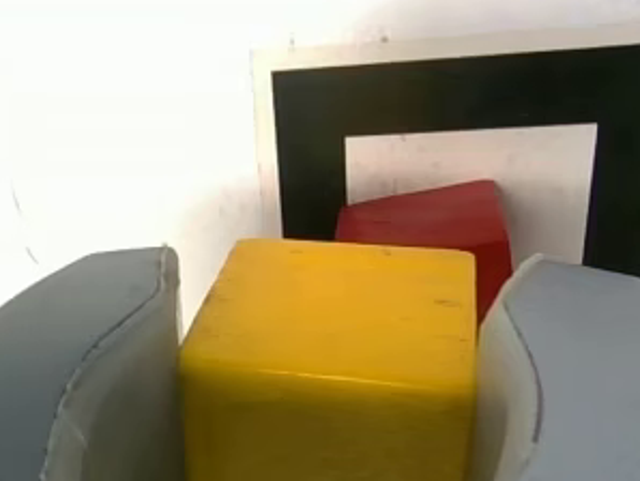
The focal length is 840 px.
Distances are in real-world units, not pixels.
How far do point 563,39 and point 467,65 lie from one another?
0.02 m

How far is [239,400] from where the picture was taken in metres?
0.11

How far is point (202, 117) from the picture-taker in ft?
0.75

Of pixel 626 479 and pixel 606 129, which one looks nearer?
pixel 626 479

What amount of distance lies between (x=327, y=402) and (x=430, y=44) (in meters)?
0.13

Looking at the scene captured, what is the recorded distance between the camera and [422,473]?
111 mm

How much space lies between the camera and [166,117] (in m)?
0.23

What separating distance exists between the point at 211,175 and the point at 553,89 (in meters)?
0.09

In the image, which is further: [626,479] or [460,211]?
[460,211]

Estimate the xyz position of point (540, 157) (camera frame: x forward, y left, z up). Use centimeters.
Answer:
(22.8, -5.5, 2.0)

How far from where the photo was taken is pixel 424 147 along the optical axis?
0.749 feet

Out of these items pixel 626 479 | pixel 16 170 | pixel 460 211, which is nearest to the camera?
pixel 626 479

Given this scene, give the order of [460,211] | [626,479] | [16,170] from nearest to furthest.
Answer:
[626,479] → [460,211] → [16,170]

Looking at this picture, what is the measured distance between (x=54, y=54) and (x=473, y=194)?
0.380 feet

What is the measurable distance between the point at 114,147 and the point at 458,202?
0.09m

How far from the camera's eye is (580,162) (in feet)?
0.75

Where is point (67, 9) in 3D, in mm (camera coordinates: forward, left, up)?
(218, 66, 60)

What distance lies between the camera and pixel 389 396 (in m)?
0.11

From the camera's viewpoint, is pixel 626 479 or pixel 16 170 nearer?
pixel 626 479

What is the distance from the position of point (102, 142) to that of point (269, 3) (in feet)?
0.19

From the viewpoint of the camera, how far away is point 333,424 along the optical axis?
0.361 feet

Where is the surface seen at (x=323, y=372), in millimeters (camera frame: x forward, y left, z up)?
(109, 0, -17)

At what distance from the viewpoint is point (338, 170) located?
232mm
